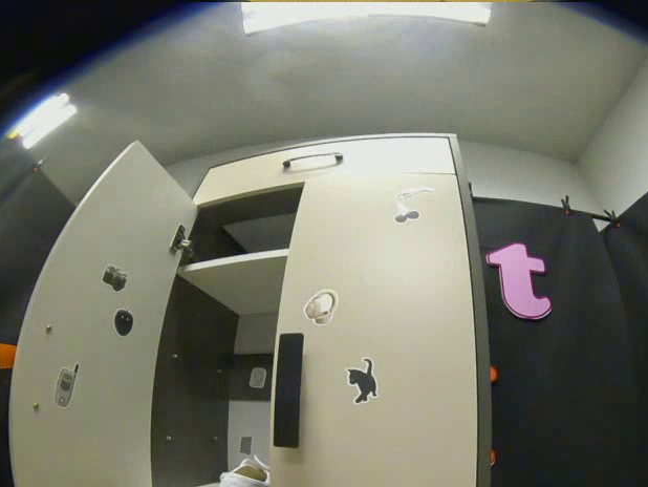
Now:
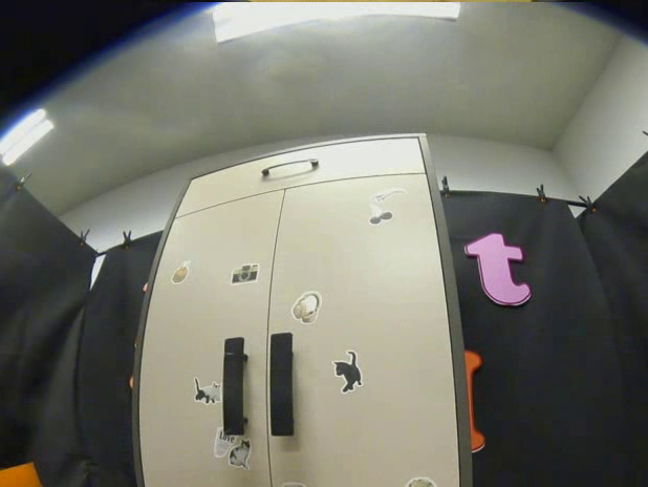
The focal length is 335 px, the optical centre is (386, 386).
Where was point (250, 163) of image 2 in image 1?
[270, 154]
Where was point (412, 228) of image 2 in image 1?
[439, 229]
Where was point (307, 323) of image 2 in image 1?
[320, 324]
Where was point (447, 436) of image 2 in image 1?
[465, 451]
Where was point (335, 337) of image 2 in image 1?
[350, 341]
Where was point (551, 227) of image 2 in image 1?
[574, 240]
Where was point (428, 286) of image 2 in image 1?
[453, 290]
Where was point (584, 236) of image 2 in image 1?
[608, 251]
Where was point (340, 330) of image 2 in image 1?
[356, 333]
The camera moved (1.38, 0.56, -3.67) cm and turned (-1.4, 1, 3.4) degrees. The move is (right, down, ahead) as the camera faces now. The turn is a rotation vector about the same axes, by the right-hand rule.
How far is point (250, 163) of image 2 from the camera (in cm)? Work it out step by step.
Same point in image 1: (270, 154)
Lens distortion: too large to triangulate
Depth by eye ~ 52.2 cm
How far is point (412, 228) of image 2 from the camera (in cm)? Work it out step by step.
Same point in image 1: (439, 229)
Lens distortion: too large to triangulate
Depth by eye ~ 45.9 cm
